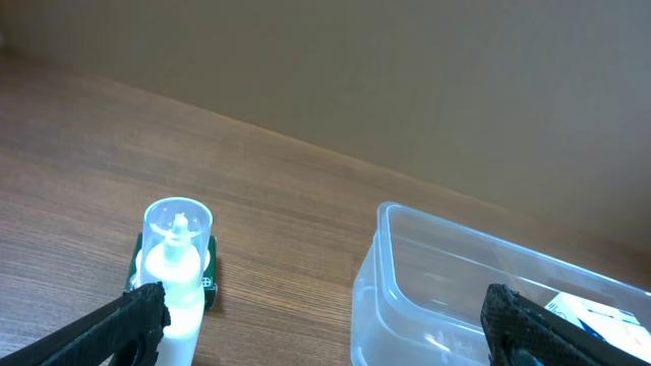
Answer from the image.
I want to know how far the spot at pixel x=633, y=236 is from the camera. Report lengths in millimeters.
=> 697 mm.
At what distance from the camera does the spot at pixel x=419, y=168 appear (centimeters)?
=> 63.7 cm.
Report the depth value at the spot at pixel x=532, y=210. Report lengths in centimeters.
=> 67.5 cm.
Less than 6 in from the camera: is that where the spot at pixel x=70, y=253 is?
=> No.
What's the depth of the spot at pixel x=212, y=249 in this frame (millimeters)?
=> 291 mm.
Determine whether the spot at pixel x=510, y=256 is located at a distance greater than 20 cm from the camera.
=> Yes.
